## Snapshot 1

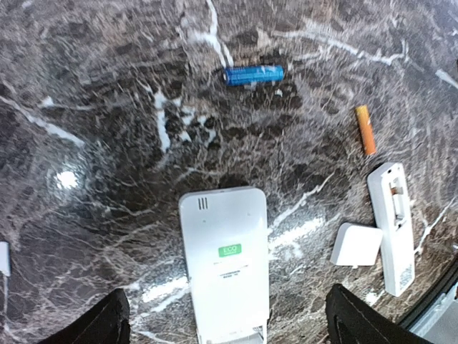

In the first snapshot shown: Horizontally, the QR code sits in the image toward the right.
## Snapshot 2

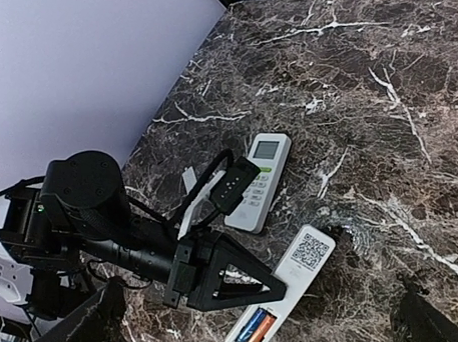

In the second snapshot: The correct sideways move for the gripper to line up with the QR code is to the right.
